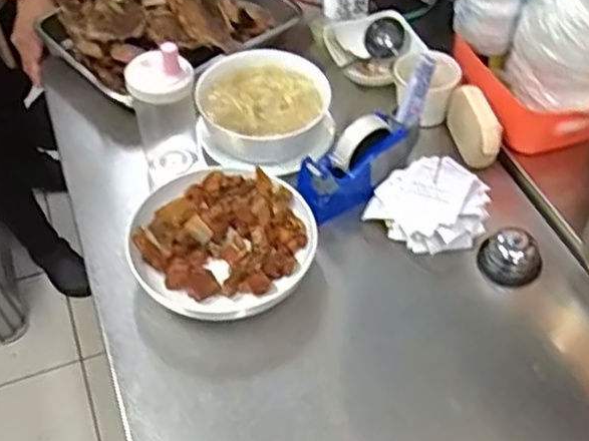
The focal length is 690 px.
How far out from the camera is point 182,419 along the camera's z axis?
0.745 m

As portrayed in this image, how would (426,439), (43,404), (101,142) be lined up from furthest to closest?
(43,404) → (101,142) → (426,439)

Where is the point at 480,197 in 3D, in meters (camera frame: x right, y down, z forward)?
(0.243, -0.030, 0.890)

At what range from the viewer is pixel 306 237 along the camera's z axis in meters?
0.857

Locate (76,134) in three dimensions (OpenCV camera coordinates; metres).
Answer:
(-0.325, -0.128, 1.045)

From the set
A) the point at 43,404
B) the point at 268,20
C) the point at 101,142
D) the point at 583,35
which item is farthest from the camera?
the point at 43,404

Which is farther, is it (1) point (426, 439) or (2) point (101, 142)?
(2) point (101, 142)

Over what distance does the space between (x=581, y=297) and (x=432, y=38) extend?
1.786 feet

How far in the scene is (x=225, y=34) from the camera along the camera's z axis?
110.0cm

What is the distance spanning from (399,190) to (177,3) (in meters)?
0.499

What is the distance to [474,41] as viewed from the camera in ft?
3.255

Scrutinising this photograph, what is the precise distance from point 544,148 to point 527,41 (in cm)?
14.9

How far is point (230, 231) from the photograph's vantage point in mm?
886

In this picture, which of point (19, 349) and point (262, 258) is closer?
point (262, 258)

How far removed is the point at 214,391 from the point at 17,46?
0.721 metres

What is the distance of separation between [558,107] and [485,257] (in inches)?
9.46

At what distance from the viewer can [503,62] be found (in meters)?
1.014

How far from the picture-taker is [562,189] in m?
1.034

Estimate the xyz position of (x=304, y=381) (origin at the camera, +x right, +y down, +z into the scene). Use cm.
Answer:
(1.1, 18.1, 77.6)

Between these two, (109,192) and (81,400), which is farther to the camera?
(81,400)

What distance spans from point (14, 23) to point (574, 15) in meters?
0.878

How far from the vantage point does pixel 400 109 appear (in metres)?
0.943

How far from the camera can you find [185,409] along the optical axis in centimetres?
75.2
